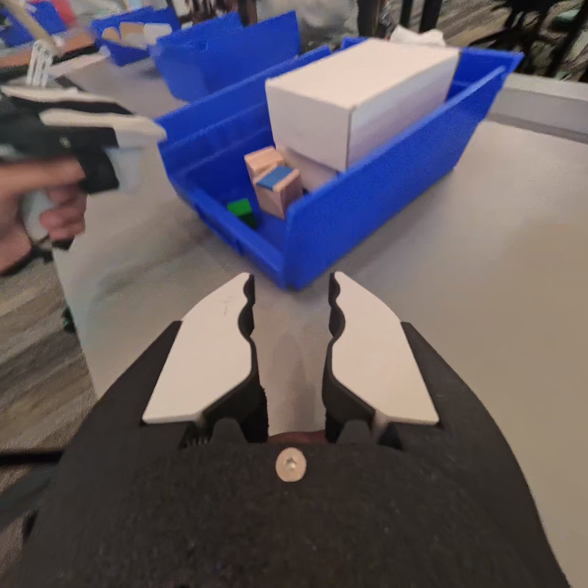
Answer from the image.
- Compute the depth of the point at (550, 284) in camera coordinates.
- It's roughly 8.1 inches from the lens.
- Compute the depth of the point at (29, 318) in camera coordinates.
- It's roughly 45.1 inches from the lens.
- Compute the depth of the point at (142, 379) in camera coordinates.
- It's roughly 2.8 inches from the lens.
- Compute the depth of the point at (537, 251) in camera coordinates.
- It's roughly 8.9 inches from the lens.
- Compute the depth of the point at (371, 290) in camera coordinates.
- It's roughly 8.8 inches from the lens.
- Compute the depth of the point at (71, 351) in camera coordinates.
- It's roughly 40.1 inches from the lens.
